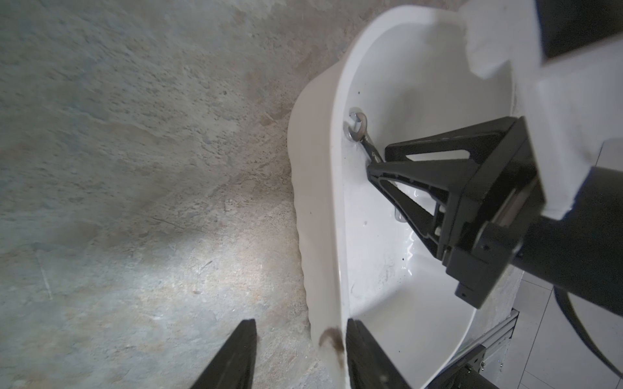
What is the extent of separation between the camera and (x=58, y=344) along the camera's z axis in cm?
10.7

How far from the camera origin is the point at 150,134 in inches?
4.24

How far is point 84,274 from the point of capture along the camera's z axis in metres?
0.106

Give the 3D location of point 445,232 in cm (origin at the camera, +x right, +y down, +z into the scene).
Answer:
(8.5, 1.9, 13.3)

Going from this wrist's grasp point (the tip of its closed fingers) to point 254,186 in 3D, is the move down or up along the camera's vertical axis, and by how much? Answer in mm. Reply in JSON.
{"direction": "up", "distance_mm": 58}

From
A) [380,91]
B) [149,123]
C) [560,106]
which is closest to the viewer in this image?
[560,106]

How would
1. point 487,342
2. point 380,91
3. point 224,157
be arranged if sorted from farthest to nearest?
point 487,342 > point 380,91 > point 224,157

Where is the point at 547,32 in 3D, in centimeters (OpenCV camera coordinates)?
(7.9, -5.1, 7.1)

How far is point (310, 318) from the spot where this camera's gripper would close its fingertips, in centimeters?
8.3

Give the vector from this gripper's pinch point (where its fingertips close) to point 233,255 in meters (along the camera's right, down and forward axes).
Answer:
(-0.047, -0.016, 0.047)

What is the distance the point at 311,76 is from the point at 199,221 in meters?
0.110

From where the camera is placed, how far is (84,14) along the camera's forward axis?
0.291 ft

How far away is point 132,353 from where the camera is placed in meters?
0.124

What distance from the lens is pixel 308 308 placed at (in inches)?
6.70

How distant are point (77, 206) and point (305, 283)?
136 millimetres

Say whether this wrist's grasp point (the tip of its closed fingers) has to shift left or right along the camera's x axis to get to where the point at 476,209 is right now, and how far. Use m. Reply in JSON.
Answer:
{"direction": "right", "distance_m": 0.089}

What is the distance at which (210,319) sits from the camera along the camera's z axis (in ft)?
0.468

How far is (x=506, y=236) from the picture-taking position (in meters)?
0.100

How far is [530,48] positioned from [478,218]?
73 mm

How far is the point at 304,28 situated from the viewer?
0.440 feet

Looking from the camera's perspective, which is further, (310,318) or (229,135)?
(310,318)

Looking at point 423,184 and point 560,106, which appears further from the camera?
point 423,184

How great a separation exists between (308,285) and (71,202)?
0.136 meters

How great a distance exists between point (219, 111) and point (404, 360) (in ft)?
0.739

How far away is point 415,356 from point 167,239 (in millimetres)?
210

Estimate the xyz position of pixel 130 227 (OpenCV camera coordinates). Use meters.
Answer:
(-0.090, 0.014, 0.112)

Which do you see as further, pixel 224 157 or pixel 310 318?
pixel 310 318
